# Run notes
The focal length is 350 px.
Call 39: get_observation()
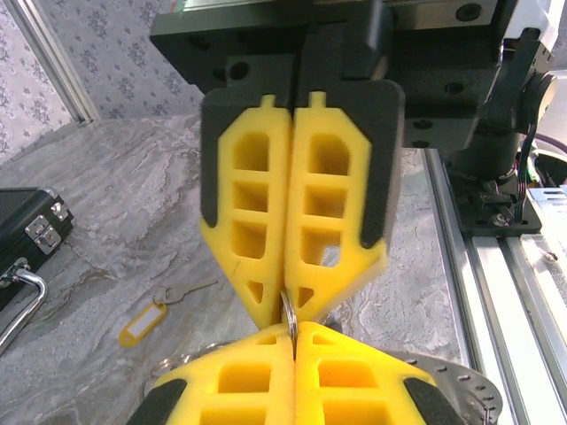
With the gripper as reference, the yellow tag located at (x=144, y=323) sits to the left.
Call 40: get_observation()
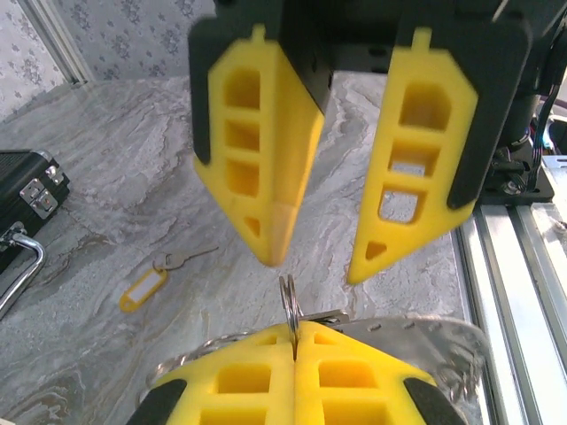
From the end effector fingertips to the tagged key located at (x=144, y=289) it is 253 mm.
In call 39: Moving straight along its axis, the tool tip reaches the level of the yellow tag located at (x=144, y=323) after 168 mm.
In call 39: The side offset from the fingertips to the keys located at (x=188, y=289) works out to 100 mm left.
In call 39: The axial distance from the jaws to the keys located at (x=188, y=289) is 202 mm.
